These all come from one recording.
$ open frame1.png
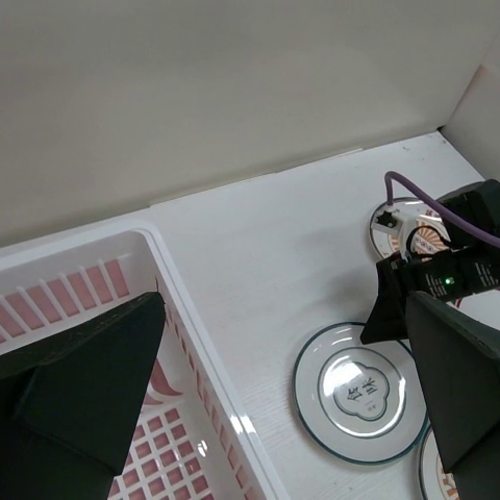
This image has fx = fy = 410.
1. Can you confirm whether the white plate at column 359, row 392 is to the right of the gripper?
yes
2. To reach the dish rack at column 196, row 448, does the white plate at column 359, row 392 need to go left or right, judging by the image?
left
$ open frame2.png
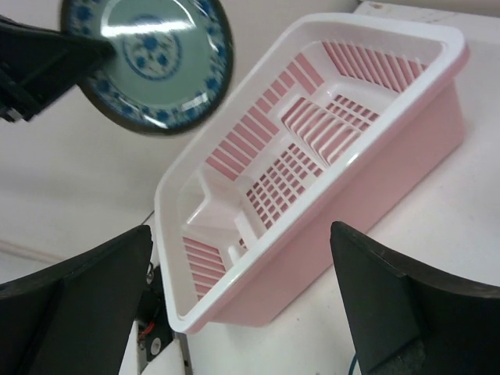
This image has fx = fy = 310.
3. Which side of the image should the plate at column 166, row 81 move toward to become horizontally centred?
right
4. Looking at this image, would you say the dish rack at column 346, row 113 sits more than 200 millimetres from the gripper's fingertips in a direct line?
yes
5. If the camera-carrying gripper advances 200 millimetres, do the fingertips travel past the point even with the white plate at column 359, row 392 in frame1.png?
yes
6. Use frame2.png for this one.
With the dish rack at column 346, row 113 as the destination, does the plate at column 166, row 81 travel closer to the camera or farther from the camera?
farther
